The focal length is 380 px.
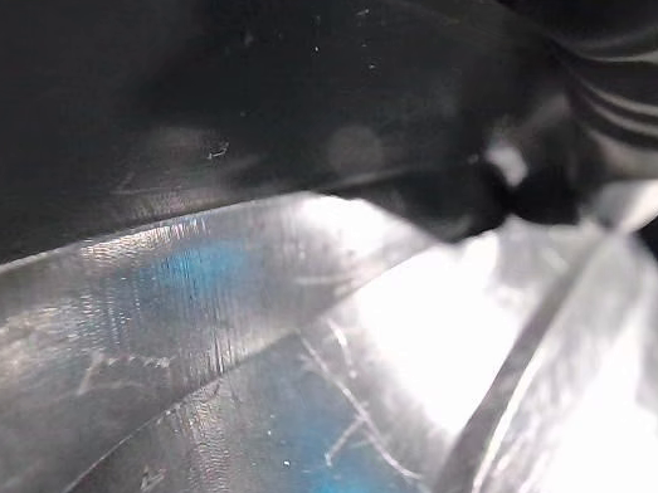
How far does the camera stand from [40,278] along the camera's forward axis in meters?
0.107

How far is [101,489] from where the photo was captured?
0.088 meters

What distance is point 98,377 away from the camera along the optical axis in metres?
0.093

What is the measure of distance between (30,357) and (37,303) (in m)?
0.014

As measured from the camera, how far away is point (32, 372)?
3.75 inches

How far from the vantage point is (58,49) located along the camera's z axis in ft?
0.185

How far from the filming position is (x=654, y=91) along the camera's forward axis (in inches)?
2.42

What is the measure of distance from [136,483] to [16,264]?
0.065 m

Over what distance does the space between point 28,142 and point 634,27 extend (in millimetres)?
114

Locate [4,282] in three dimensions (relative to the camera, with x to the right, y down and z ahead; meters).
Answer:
(-0.082, 0.009, 0.102)

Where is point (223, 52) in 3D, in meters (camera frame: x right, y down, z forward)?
(-0.020, -0.036, 0.075)

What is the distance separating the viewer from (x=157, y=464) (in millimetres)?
84

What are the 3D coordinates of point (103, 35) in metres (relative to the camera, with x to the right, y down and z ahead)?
(-0.033, -0.031, 0.060)

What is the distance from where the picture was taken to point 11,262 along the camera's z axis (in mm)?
106

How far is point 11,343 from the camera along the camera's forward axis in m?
0.099
